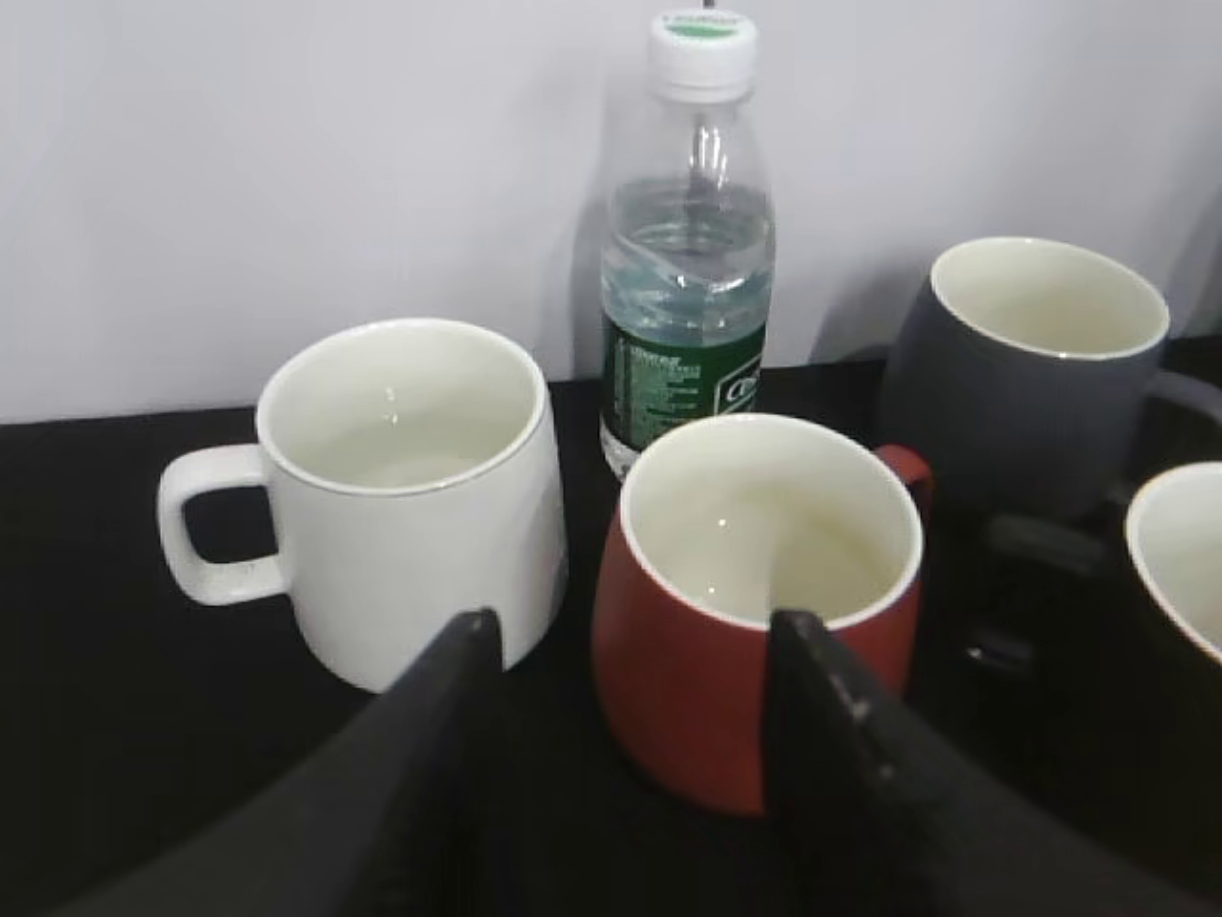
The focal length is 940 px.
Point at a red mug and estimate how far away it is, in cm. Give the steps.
Position in the image: (755, 593)
Edge pixels: (722, 810), (788, 416)
Size in the image = √((788 - 722)² + (810 - 416)²) = 399 px
Actual size ≈ 10.4 cm
Depth = focal length · actual size / size in the image = 940 · 10.4 / 399 = 24.5 cm
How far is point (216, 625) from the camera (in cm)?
29.4
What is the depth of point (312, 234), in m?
0.344
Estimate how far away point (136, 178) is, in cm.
32.3
